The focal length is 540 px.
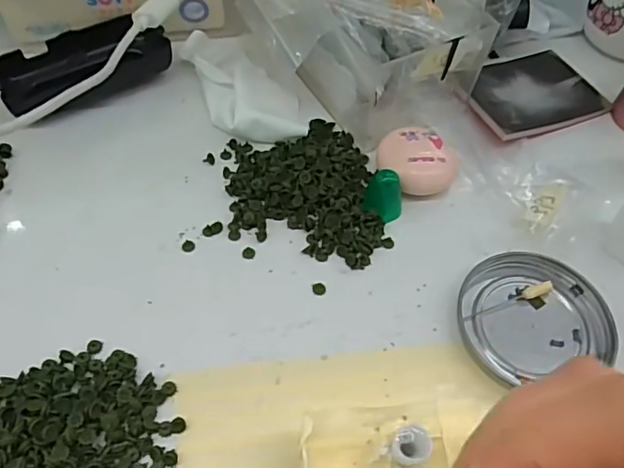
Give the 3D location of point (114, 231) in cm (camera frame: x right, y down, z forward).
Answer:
(-11.4, -0.1, 31.2)

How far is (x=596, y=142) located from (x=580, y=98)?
0.038 metres

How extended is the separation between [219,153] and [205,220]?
5.2 centimetres

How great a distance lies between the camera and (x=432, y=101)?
0.366 m

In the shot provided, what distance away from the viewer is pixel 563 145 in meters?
0.361

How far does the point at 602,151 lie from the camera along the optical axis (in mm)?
364

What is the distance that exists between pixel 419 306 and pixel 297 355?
7.1 centimetres

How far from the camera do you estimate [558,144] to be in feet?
1.180

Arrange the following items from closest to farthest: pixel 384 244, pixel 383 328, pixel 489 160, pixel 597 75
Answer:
pixel 383 328
pixel 384 244
pixel 489 160
pixel 597 75

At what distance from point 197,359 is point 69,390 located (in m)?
0.059

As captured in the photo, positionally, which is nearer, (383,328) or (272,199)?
(383,328)

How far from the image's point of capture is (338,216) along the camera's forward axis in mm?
310

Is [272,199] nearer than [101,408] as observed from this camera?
No

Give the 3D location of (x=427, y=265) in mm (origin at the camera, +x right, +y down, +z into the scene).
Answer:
(65, 18, 306)

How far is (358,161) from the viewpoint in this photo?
1.118 feet

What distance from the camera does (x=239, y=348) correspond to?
27.5 centimetres

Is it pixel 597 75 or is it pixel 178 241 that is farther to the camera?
pixel 597 75

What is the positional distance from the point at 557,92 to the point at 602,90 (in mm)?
34

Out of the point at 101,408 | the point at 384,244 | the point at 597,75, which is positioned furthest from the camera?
the point at 597,75

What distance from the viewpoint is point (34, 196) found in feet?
1.056

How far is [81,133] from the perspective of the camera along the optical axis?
35.4 cm

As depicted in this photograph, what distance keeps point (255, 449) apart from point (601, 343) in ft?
0.597

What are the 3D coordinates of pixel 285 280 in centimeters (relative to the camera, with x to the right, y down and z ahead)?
(-1.5, 2.5, 29.7)
